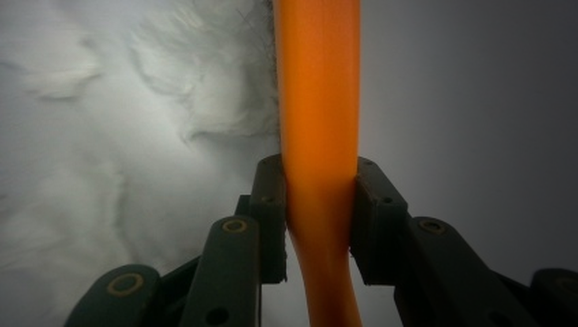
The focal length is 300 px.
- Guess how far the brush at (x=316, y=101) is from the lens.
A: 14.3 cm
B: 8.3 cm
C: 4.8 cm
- B: 8.3 cm
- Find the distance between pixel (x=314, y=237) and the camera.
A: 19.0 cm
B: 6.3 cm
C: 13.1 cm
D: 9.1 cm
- D: 9.1 cm
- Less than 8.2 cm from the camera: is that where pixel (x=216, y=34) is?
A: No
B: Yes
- A: No
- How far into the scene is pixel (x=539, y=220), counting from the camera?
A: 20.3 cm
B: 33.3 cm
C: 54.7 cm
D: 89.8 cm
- A: 20.3 cm
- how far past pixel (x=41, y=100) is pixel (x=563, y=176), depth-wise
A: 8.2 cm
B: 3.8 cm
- A: 8.2 cm
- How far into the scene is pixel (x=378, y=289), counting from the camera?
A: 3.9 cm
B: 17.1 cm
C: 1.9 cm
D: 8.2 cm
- B: 17.1 cm
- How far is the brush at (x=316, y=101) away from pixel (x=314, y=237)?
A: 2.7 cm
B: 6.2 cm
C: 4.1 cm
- C: 4.1 cm
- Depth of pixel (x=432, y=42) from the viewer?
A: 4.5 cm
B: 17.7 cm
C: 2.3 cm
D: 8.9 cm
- B: 17.7 cm
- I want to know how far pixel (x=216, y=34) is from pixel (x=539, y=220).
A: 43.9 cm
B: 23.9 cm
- B: 23.9 cm
